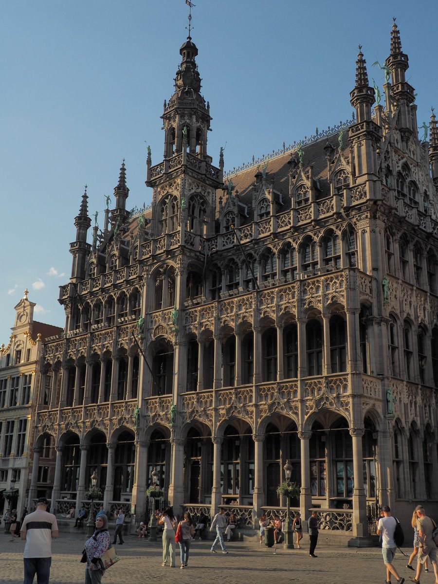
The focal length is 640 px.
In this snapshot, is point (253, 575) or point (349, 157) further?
point (349, 157)

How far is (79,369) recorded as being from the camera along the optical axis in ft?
159

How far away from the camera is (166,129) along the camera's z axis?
47219 millimetres

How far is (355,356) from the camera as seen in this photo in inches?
1232

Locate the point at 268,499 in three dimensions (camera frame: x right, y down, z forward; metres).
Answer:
(2.77, 11.61, 36.12)

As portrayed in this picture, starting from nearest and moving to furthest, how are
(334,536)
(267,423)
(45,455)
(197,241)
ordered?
1. (334,536)
2. (267,423)
3. (197,241)
4. (45,455)

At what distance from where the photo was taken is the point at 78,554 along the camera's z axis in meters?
25.3

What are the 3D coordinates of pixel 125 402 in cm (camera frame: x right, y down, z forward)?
(-620, 736, 4284)

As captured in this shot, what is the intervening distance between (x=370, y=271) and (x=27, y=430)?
110ft

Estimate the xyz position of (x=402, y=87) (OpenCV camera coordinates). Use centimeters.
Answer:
(1205, -1346, 4238)

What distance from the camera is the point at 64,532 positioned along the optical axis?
1623 inches

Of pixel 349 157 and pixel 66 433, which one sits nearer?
pixel 349 157

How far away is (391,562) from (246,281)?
26.1 meters

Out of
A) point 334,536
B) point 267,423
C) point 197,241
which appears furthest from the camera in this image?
point 197,241

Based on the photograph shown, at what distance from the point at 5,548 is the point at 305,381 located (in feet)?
52.2

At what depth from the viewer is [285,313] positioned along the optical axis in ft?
115

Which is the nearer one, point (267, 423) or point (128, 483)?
point (267, 423)

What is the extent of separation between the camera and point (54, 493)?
46438mm

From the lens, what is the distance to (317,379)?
3241 centimetres

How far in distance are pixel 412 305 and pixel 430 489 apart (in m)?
10.0

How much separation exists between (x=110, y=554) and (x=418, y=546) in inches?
347

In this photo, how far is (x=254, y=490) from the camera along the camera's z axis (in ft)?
111

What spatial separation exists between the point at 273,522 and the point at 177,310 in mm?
14633
